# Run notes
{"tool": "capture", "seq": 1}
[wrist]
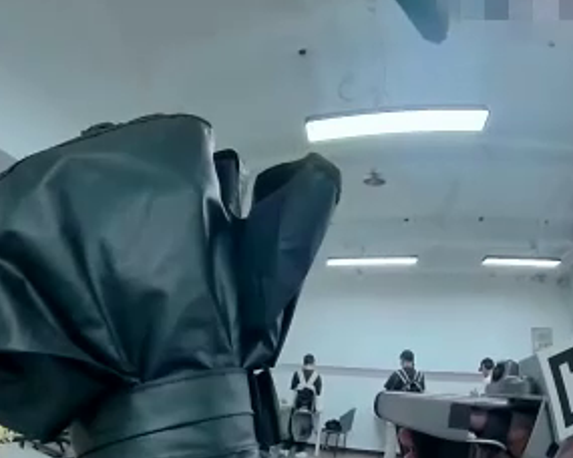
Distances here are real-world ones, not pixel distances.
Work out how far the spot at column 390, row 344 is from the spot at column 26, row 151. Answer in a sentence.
distance from the spot at column 390, row 344 to the spot at column 26, row 151 is roughly 5.56 meters
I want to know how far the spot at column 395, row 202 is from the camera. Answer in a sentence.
The range from the camera to the spot at column 395, row 202 is 4.40 meters.
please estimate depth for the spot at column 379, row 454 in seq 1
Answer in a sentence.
Measured from the camera, the spot at column 379, row 454 in seq 1 is 4.54 meters away.
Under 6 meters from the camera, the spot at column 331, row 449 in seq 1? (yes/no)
yes
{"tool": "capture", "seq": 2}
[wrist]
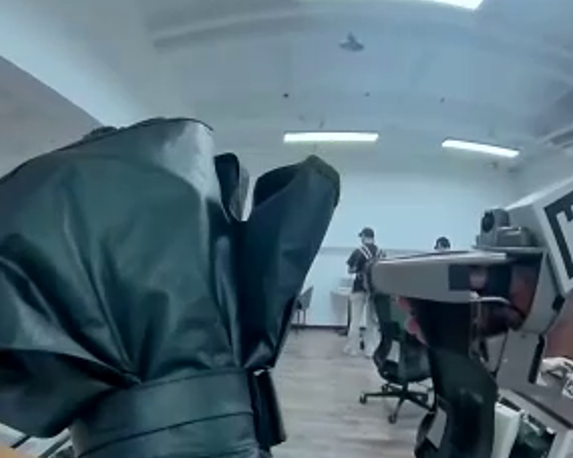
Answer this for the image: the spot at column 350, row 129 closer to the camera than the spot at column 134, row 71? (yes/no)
no
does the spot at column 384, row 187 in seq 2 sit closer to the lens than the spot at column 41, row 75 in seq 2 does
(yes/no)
no
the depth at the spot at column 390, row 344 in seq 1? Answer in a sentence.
As far as I can tell, the spot at column 390, row 344 in seq 1 is 5.19 meters from the camera.
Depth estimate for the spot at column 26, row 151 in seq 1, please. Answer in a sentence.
The distance from the camera to the spot at column 26, row 151 in seq 1 comes out to 1.19 meters.
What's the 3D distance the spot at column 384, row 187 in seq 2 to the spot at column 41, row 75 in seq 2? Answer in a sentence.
The estimated distance from the spot at column 41, row 75 in seq 2 to the spot at column 384, row 187 in seq 2 is 5.28 meters.
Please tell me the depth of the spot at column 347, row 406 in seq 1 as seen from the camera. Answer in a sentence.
The depth of the spot at column 347, row 406 in seq 1 is 4.89 meters.
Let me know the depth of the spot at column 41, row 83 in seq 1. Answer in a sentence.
The z-distance from the camera to the spot at column 41, row 83 in seq 1 is 1.33 meters.
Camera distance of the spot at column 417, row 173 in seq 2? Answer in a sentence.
The distance between the lens and the spot at column 417, row 173 in seq 2 is 5.71 meters.
